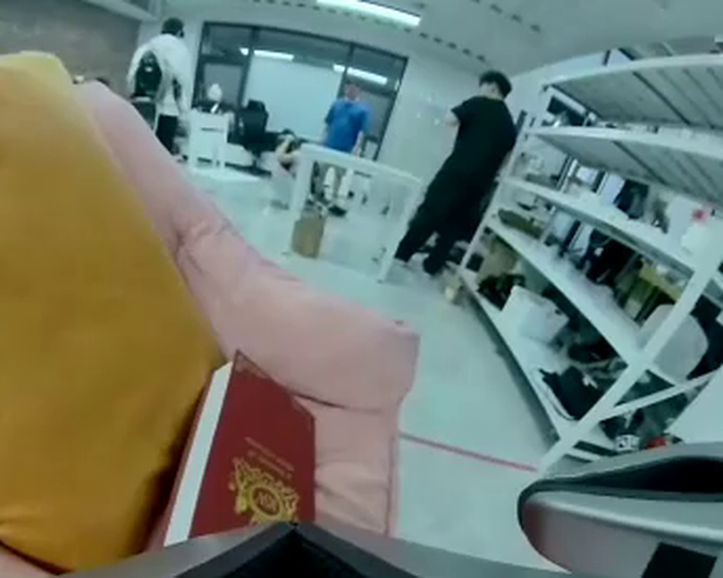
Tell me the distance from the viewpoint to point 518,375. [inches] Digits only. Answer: 72.5
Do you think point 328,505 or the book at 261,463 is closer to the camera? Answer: book at 261,463
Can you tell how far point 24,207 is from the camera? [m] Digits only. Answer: 0.157
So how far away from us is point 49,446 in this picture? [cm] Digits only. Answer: 13.0
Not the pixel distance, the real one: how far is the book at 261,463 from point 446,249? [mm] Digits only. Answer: 2680
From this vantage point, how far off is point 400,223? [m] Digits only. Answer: 2.313
